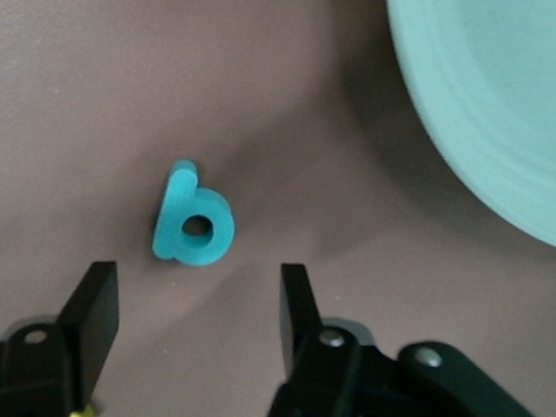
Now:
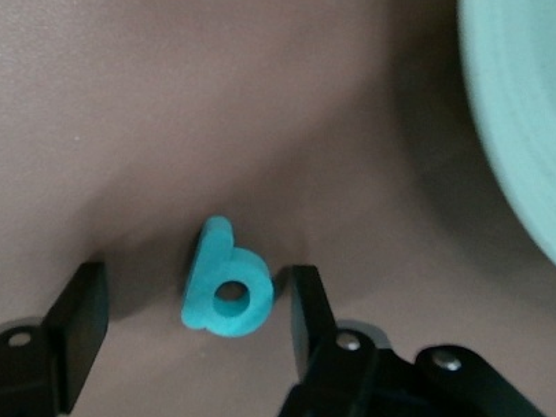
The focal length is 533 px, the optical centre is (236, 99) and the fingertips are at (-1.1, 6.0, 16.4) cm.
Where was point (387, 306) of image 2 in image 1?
[345, 255]
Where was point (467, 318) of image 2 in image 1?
[407, 252]
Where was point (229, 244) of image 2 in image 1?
[194, 184]
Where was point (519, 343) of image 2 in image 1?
[453, 272]
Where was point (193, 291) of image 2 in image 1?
[162, 225]
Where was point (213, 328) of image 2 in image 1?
[181, 258]
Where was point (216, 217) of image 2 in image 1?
[182, 160]
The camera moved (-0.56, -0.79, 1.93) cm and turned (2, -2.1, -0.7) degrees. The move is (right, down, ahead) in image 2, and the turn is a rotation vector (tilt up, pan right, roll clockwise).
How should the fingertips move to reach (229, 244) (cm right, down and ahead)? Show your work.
In image 1: (194, 184)
Lens distortion: small
Without the rotation = (194, 184) rotated by (-2, 2.1, 0.7) degrees = (212, 203)
Parallax in y = 203 - 244 = -41 px
Pixels from centre = 203 - 99 = 104 px
Depth = (focal length · move down - pixels from centre · move ahead) / parallax = (533 · (-0.79) - 104 · 1.93) / (-41) = (-421.07 - 200.72) / (-41) = -621.79 / (-41) = 15.2 cm
Right of the camera = (x - centre x) · depth / focal length = (229 - 236) · 15.2 / 533 = -0.2 cm
Down from the camera = (y - centre y) · depth / focal length = (244 - 99) · 15.2 / 533 = 4.1 cm
From the fingertips = (right, down, depth) - fingertips = (-0.2, 4.1, 15.2) - (-1.1, 6.0, 16.4) = (0.9, -1.9, -1.2) cm
Is that point where the fingertips would close? no
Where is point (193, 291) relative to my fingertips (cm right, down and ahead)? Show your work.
In image 1: (162, 225)
Lens distortion: small
Without the rotation = (162, 225) rotated by (-2, 2.1, 0.7) degrees = (180, 243)
Parallax in y = 243 - 291 = -48 px
Pixels from centre = 243 - 99 = 144 px
Depth = (focal length · move down - pixels from centre · move ahead) / parallax = (533 · (-0.79) - 144 · 1.93) / (-48) = (-421.07 - 277.92) / (-48) = -698.99 / (-48) = 14.6 cm
Right of the camera = (x - centre x) · depth / focal length = (193 - 236) · 14.6 / 533 = -1.2 cm
Down from the camera = (y - centre y) · depth / focal length = (291 - 99) · 14.6 / 533 = 5.3 cm
From the fingertips = (right, down, depth) - fingertips = (-1.2, 5.3, 14.6) - (-1.1, 6.0, 16.4) = (-0.1, -0.7, -1.8) cm
Is that point where the fingertips would close? yes
